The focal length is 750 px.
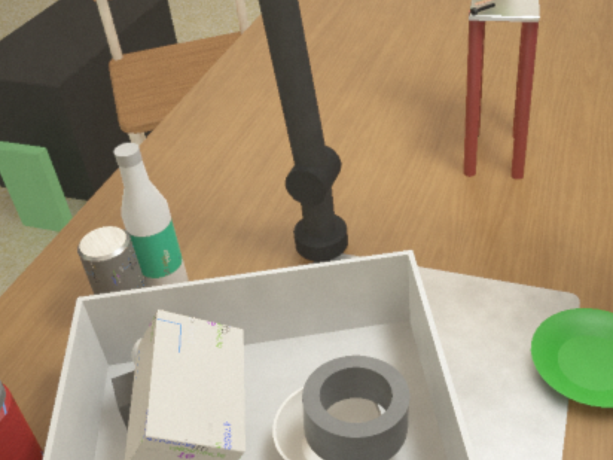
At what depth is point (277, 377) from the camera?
92.8 cm

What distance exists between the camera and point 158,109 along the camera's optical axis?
1958 mm

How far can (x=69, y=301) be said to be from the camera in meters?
1.08

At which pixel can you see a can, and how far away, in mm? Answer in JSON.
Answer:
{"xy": [110, 261], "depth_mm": 960}

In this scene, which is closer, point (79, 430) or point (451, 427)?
point (451, 427)

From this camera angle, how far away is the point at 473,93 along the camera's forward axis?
1.10m

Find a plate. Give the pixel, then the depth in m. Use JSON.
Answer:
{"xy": [592, 356], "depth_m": 0.896}

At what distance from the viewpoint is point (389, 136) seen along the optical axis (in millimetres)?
1316

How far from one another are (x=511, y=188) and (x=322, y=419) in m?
0.57

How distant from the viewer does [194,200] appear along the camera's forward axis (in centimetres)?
122.9

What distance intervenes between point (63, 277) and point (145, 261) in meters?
0.17

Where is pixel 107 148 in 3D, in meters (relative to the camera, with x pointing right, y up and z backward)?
(-0.637, 0.265, -2.450)

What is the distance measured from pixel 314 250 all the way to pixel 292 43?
1.021 ft

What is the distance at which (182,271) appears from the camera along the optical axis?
3.472 ft

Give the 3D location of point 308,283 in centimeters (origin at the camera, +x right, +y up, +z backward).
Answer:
(0.3, -6.5, -91.5)

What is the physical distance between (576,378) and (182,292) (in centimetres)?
47.9

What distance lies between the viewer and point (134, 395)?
807mm

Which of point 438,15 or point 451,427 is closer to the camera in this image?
point 451,427
